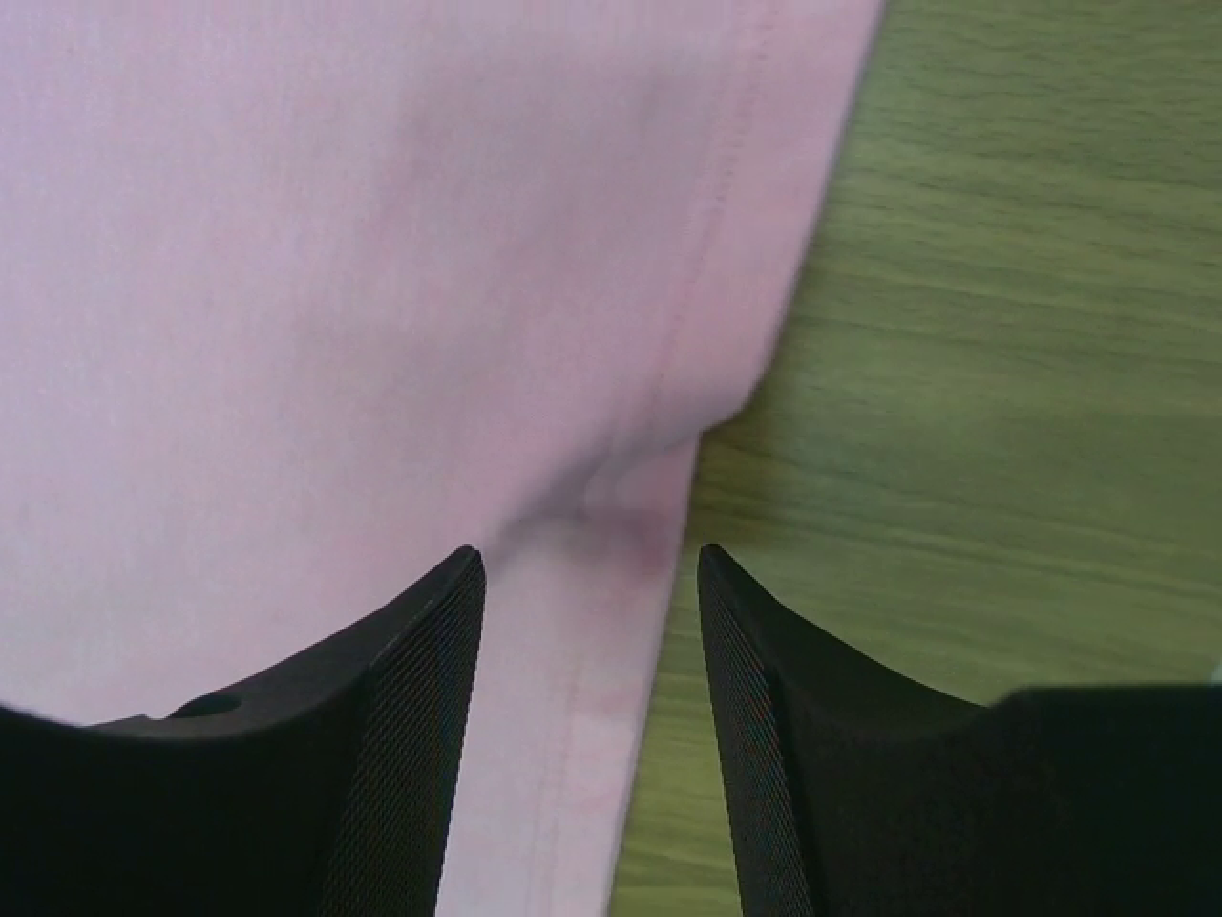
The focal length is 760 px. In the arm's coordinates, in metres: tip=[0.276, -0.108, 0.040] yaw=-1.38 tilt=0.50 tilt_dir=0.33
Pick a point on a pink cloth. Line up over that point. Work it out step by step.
Pink cloth: at (379, 285)
Spot straight below the gripper: (602, 502)
Error right in the image: about -0.046 m
Error up in the image: about 0.051 m
Image right, in the arm's axes = (cos(yaw), sin(yaw)) = (cos(-1.38), sin(-1.38)) = (0.190, -0.982)
Image up, in the arm's axes = (-sin(yaw), cos(yaw)) = (0.982, 0.190)
Move = error right * image right + error up * image up = -0.046 * (0.190, -0.982) + 0.051 * (0.982, 0.190) = (0.041, 0.055) m
New position = tip + move = (0.276, -0.108) + (0.041, 0.055) = (0.317, -0.053) m
Distance to move = sqrt(0.041^2 + 0.055^2) = 0.069 m
Already lined up (within 0.02 m)? 0.069 >= 0.02, so no
